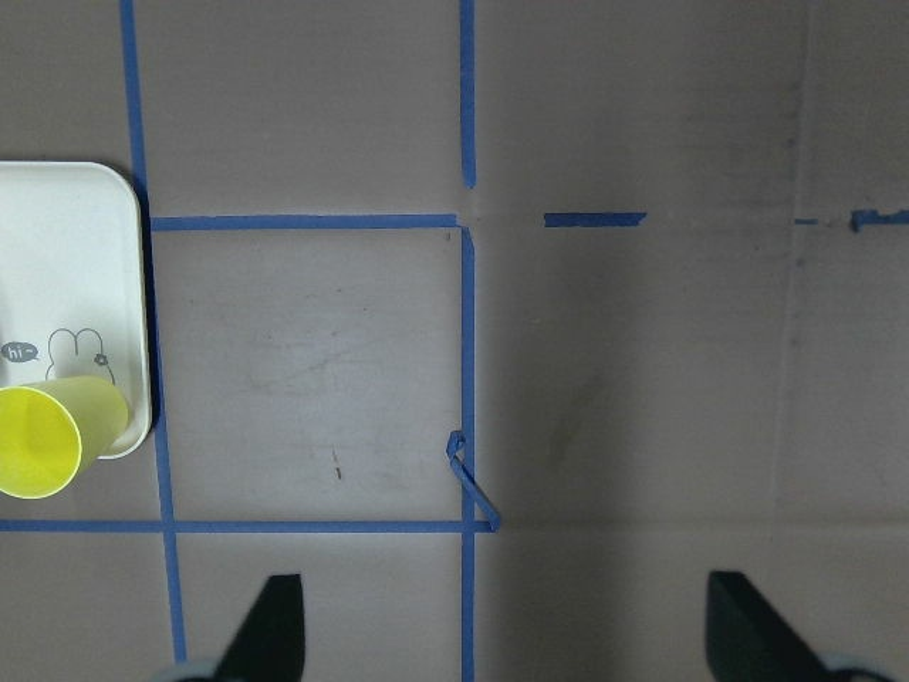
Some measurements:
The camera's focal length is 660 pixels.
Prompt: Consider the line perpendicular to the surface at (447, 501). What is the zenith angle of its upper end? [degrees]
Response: 0

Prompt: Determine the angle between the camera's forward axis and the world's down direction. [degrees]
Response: 10

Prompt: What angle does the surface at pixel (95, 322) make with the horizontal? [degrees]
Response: 1

